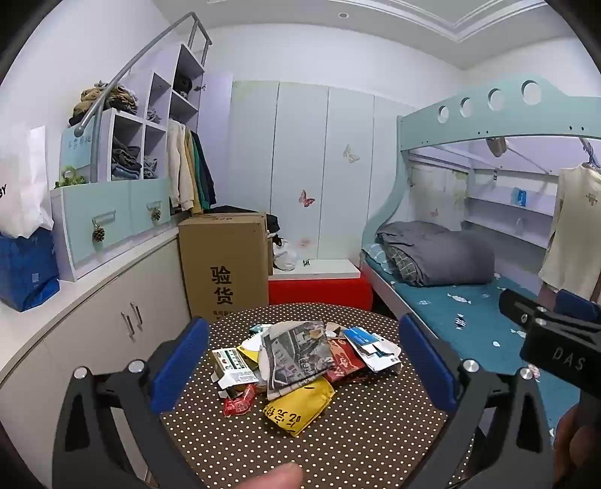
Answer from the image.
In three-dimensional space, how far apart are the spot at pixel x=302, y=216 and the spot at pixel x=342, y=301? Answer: A string stretched from the spot at pixel x=302, y=216 to the spot at pixel x=342, y=301 would measure 0.73 m.
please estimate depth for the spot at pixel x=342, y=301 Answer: The spot at pixel x=342, y=301 lies at roughly 1.66 m from the camera.
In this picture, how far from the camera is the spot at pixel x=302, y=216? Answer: In this image, the depth of the spot at pixel x=302, y=216 is roughly 1.83 m.
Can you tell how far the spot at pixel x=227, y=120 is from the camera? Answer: The photo places the spot at pixel x=227, y=120 at a depth of 1.47 m.
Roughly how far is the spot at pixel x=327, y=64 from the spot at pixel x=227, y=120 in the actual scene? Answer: The vector from the spot at pixel x=327, y=64 to the spot at pixel x=227, y=120 has a length of 0.98 m.
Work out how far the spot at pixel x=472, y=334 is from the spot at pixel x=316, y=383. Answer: The spot at pixel x=472, y=334 and the spot at pixel x=316, y=383 sit about 0.99 m from each other.
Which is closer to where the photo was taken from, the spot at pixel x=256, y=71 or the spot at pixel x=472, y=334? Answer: Of the spot at pixel x=256, y=71 and the spot at pixel x=472, y=334, the shallower in depth is the spot at pixel x=472, y=334.
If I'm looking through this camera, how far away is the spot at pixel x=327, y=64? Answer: The camera sees the spot at pixel x=327, y=64 at a depth of 1.48 m.
